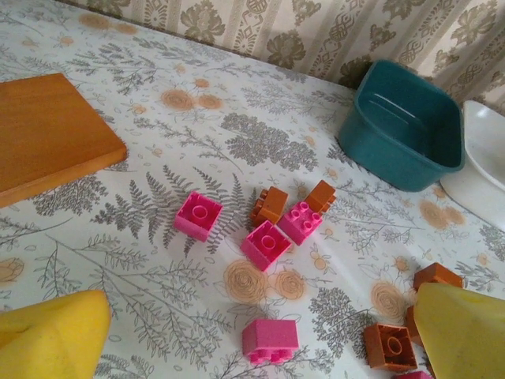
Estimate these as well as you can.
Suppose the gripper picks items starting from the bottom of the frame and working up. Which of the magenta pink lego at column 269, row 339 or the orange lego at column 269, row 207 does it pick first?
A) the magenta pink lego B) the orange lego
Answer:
A
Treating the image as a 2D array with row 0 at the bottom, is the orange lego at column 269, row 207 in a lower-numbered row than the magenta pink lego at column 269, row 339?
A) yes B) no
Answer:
B
